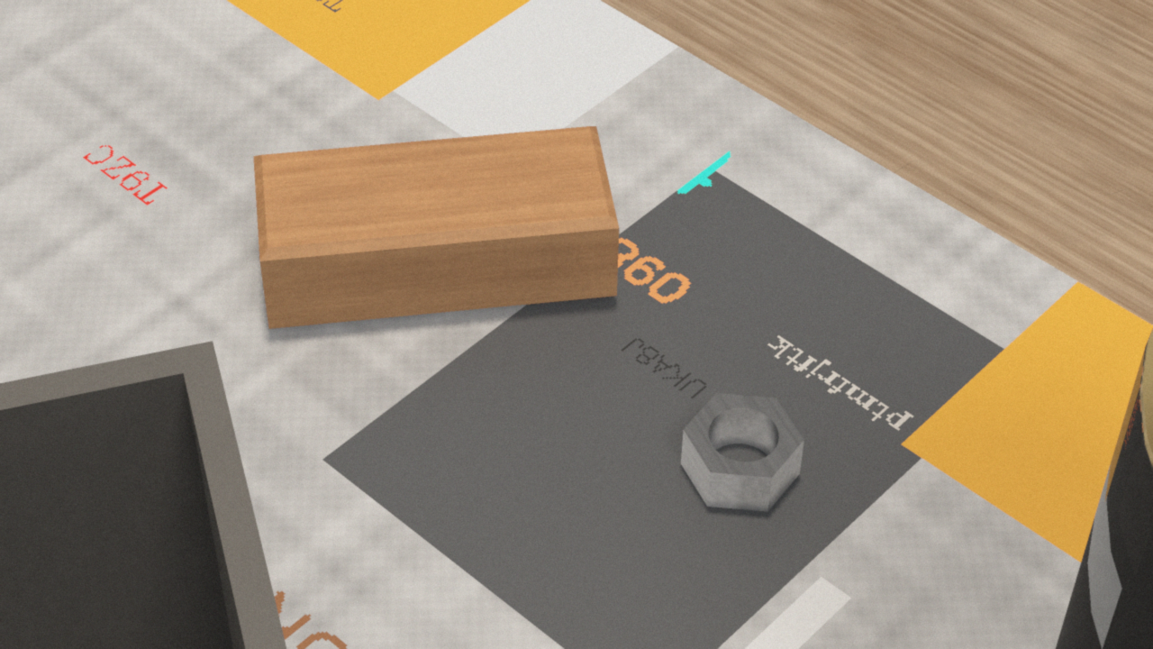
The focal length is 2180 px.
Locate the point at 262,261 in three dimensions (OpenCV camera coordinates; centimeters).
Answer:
(-5.0, -1.0, 34.5)

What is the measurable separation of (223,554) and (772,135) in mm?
183

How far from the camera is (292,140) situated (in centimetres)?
39.0

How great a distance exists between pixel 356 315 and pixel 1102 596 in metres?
0.165

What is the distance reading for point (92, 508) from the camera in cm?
26.3

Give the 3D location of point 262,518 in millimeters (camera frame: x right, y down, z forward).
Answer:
(-48, 30, 331)

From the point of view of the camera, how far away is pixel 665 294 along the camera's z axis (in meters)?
0.365

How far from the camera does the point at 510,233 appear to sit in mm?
349

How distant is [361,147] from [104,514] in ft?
0.368

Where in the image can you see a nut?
(745, 428)

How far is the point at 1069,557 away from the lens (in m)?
0.328

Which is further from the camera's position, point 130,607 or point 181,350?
point 130,607

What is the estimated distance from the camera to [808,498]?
13.20 inches

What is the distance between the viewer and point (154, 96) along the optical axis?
0.398 metres

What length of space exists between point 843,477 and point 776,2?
1.611 m

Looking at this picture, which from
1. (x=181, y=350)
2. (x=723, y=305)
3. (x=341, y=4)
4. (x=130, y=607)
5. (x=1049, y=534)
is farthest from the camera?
(x=341, y=4)

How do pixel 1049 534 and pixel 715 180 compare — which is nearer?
pixel 1049 534

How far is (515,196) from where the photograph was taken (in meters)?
0.354
